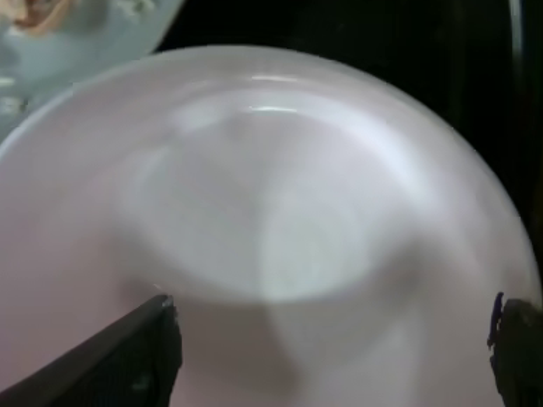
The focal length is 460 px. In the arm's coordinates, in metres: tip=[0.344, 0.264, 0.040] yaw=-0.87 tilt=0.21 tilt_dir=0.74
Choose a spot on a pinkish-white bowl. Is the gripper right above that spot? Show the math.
Pinkish-white bowl: pixel (245, 225)
Where the gripper would land: (338, 245)
Gap right in the picture ≈ -0.027 m
Gap up in the picture ≈ 0.006 m
Picture right, in the arm's axes = (cos(yaw), sin(yaw)) = (cos(-0.87), sin(-0.87)) = (0.645, -0.764)
Picture up, in the arm's axes = (-sin(yaw), cos(yaw)) = (0.764, 0.645)
Move = gap right * picture right + gap up * picture up = -0.027 * (0.645, -0.764) + 0.006 * (0.764, 0.645) = (-0.013, 0.024) m
Goal = tip + move = (0.344, 0.264) + (-0.013, 0.024) = (0.331, 0.288) m
Distance to move = sqrt((-0.013)^2 + 0.024^2) = 0.027 m
Lined up (within 0.02 m)? 0.027 >= 0.02, so no
